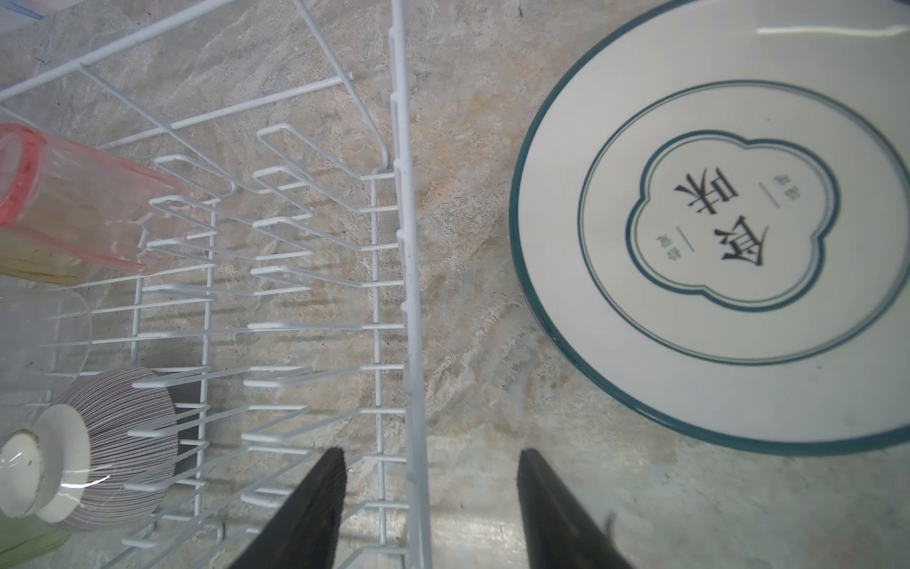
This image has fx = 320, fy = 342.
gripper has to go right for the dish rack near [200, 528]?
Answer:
no
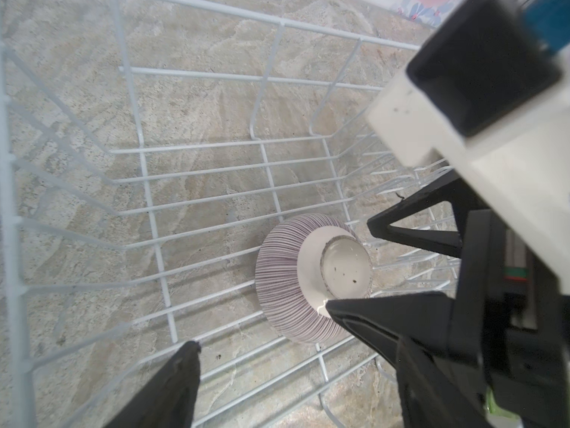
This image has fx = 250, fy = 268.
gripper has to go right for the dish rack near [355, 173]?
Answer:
yes
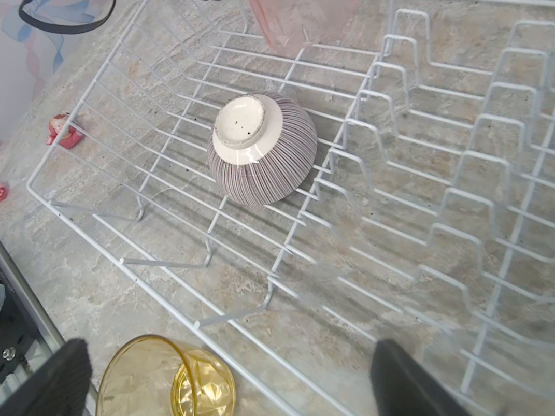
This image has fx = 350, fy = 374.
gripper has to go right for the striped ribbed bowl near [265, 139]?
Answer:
yes
